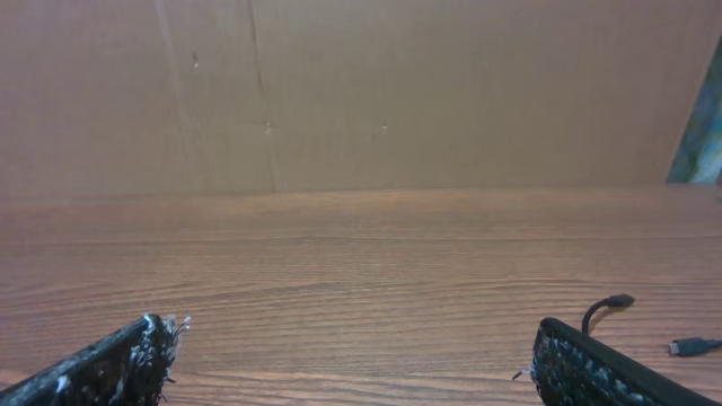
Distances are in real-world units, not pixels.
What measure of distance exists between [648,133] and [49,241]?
0.931 m

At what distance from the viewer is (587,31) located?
522 mm

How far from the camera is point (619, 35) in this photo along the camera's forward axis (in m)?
0.522

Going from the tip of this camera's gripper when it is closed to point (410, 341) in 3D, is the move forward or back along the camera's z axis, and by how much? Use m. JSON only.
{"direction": "forward", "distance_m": 0.233}

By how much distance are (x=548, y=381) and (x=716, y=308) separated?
393 mm

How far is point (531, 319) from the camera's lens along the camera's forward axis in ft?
1.126

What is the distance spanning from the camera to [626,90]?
554 mm

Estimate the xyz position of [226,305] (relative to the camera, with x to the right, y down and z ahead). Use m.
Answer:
(-0.139, 0.110, 0.385)

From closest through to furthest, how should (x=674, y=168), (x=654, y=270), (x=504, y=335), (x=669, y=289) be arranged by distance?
(x=504, y=335), (x=669, y=289), (x=654, y=270), (x=674, y=168)

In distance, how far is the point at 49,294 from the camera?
0.415 m

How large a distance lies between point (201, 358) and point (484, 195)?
1.524 feet

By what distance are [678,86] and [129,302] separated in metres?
0.802

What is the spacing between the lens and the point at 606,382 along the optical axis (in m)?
0.069

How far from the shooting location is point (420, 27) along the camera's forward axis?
532 mm

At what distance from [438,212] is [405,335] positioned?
0.252 meters

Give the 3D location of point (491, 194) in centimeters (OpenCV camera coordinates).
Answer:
(21.9, -1.1, 59.8)

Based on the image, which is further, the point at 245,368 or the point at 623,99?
the point at 623,99

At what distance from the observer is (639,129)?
0.577m

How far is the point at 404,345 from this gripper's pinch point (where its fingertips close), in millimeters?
251

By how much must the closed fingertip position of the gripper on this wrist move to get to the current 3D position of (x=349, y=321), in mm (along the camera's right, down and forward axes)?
(-8, 82, 259)

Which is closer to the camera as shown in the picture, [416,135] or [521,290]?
[521,290]

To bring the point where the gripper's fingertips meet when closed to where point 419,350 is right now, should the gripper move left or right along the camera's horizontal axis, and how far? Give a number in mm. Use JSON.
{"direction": "right", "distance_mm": 54}

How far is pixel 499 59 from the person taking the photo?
544 mm

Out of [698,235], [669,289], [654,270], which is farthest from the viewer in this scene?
[698,235]

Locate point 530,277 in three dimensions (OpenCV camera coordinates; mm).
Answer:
(190, 84, 400)

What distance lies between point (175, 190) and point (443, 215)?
477 millimetres
